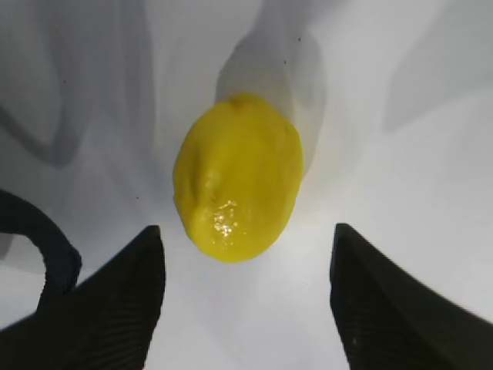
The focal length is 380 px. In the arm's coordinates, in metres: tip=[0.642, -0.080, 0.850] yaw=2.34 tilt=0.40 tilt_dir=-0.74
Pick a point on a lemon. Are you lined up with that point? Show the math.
Lemon: pixel (237, 176)
Spot straight below the gripper: (269, 211)
Error right in the image ≈ -0.012 m
Error up in the image ≈ 0.013 m
Image right, in the arm's axes = (cos(yaw), sin(yaw)) = (cos(2.34), sin(2.34)) = (-0.696, 0.718)
Image up, in the arm's axes = (-sin(yaw), cos(yaw)) = (-0.718, -0.696)
Move = error right · image right + error up · image up = -0.012 · (-0.696, 0.718) + 0.013 · (-0.718, -0.696) = (-0.001, -0.018) m
Target = tip + move = (0.642, -0.080) + (-0.001, -0.018) = (0.641, -0.098) m
Length of the move = √((-0.001)² + (-0.018)²) = 0.018 m
Lined up (within 0.02 m)? 0.018 < 0.02, so yes
